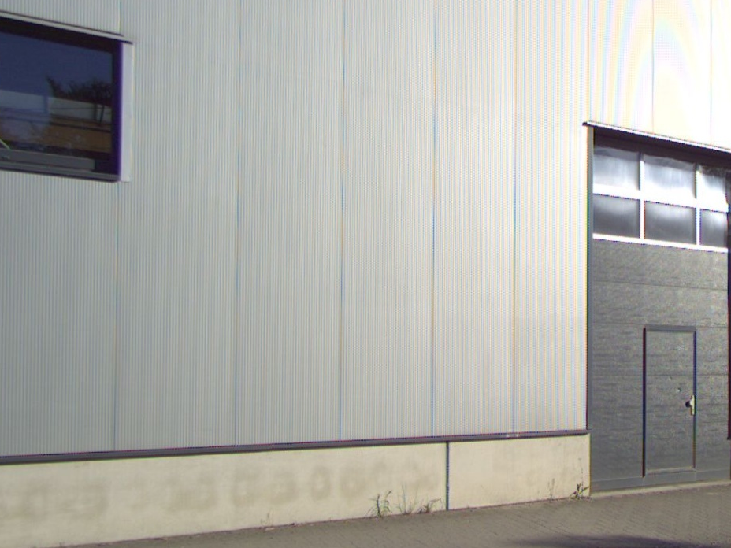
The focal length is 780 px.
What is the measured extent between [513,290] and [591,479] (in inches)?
99.0

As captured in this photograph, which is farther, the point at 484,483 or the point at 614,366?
the point at 614,366

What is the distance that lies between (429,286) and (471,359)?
879 mm

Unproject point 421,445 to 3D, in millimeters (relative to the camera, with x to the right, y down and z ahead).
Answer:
(579, 1714, 8000)

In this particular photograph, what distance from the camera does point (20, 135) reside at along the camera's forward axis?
68.2 ft

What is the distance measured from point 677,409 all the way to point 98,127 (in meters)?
7.36

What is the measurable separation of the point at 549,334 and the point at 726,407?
3.27 meters

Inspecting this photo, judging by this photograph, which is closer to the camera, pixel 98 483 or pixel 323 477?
pixel 98 483

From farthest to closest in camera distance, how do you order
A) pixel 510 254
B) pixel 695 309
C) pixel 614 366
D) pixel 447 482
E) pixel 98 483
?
pixel 695 309 > pixel 614 366 > pixel 510 254 > pixel 447 482 > pixel 98 483

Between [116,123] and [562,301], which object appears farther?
[562,301]

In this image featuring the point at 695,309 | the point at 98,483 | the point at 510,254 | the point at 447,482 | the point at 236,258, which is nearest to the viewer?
the point at 98,483

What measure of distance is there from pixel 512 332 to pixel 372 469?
6.98 feet

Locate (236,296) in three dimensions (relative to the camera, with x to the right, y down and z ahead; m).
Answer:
(-1.15, 0.21, 7.46)

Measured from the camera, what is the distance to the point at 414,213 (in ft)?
27.0

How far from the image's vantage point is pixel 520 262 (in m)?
8.61

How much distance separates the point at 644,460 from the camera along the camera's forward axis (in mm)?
9445

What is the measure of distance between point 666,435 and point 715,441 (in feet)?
3.10

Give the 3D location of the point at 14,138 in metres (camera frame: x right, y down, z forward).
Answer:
(-8.23, -3.04, 20.75)

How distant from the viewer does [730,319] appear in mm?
10092

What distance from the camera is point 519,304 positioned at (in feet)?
28.0

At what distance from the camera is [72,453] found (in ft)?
22.6

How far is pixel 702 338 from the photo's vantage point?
9.83 metres

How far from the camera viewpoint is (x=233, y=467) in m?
7.31
